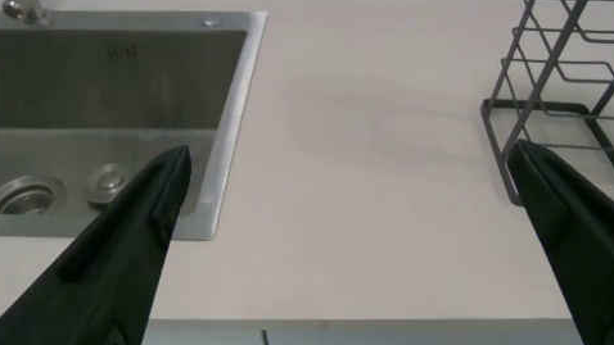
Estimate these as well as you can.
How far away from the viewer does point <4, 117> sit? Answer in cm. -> 69.1 centimeters
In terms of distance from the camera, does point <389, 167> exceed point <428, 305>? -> yes
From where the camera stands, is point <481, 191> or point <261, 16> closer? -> point <481, 191>
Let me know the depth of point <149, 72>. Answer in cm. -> 64.2 centimeters
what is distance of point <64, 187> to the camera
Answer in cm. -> 61.5 centimeters
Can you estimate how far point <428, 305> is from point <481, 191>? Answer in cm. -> 13.4 centimeters
